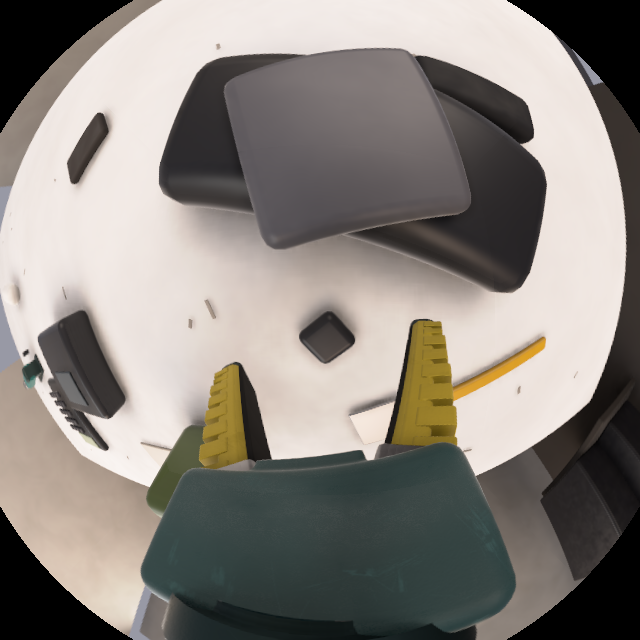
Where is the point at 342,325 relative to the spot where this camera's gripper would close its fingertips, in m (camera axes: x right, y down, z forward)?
(0.012, -0.023, 0.026)

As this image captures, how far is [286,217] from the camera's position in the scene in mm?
80

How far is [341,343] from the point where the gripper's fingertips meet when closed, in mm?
31

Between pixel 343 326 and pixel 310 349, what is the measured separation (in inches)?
1.21

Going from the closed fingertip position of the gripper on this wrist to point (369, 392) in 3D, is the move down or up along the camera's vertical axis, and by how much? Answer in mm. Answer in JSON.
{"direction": "down", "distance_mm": 41}

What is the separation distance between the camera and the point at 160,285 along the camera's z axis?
16.7 centimetres

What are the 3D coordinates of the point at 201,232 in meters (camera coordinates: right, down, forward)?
(-0.094, -0.069, 0.150)

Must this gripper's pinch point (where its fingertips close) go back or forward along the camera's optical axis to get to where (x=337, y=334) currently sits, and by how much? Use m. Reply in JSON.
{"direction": "forward", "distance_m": 0.025}

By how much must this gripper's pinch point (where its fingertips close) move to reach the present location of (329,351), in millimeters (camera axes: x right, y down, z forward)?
(3, -3, 30)

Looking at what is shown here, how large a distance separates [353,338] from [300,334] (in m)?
0.040

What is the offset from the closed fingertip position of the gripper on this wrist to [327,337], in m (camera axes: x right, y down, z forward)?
(0.001, -0.014, 0.026)

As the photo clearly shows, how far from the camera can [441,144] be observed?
0.064 meters

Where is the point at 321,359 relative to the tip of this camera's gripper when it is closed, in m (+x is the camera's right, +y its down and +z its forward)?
(-0.003, 0.004, 0.034)

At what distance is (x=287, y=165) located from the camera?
0.072 meters

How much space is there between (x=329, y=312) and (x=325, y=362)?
0.040 meters

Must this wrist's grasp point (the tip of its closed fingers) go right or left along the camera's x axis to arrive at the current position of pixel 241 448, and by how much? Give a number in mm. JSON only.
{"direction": "left", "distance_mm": 33}

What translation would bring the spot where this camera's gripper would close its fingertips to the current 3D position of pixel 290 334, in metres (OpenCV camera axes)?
(-0.028, -0.015, 0.041)

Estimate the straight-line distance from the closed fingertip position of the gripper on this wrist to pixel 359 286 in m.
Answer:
0.062

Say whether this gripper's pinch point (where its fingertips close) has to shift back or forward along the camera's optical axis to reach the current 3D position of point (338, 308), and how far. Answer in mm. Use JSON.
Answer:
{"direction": "forward", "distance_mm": 32}

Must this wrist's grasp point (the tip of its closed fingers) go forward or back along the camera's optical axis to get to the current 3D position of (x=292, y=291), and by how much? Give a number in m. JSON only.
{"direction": "forward", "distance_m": 0.028}
